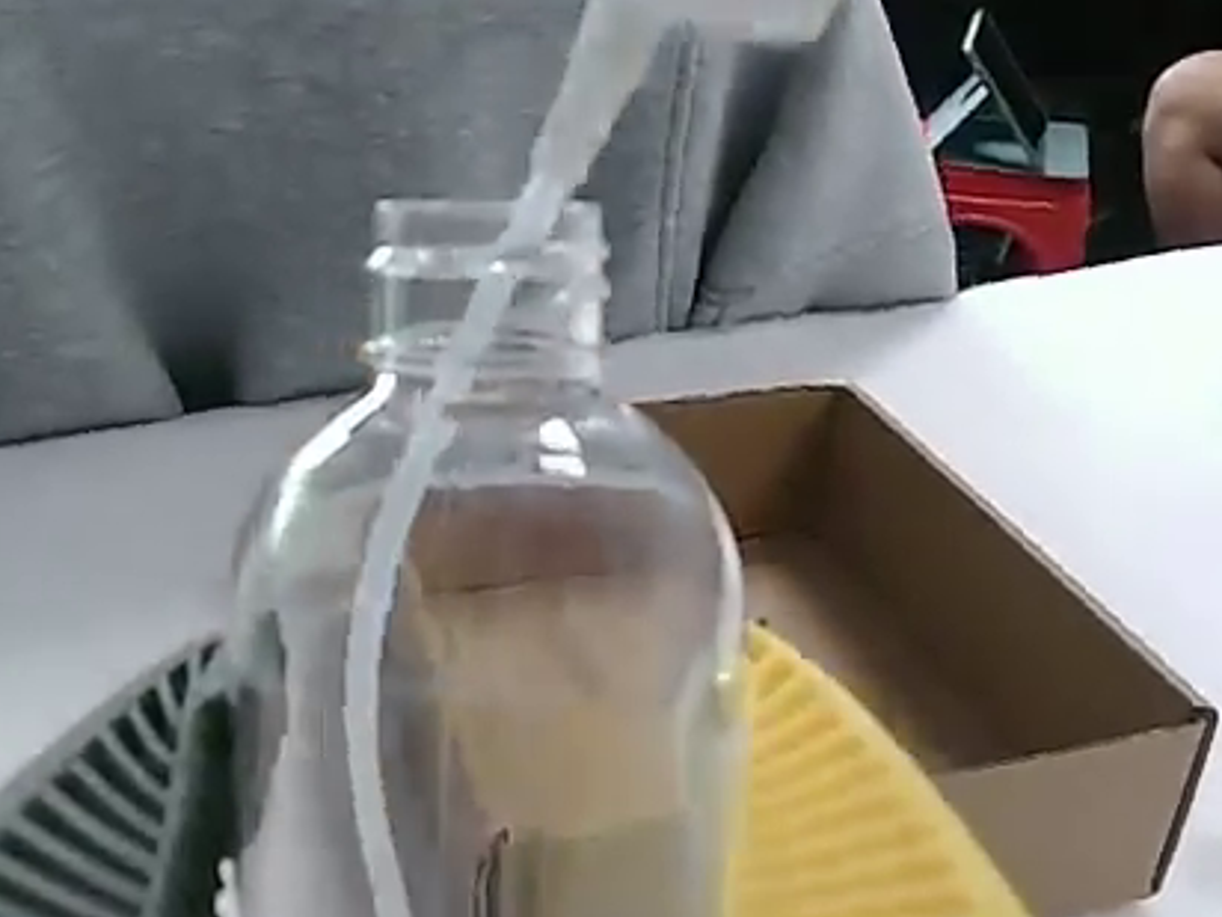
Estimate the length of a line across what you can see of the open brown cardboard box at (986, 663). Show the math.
Actual span: about 16.1 cm
Opposite edges: (734, 395), (1173, 862)
Span in pixels = sqrt((1173 - 734)^2 + (862 - 395)^2) = 641 px
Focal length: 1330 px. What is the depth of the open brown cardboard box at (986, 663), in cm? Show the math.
Distance = focal length * actual span / span in pixels = 1330 * 16.1 / 641 = 33.4 cm
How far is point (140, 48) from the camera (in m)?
0.41
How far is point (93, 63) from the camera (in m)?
0.40
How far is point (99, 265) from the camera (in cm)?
44.8
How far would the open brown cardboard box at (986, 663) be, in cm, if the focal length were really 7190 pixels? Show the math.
Distance = focal length * actual span / span in pixels = 7190 * 16.1 / 641 = 180.6 cm
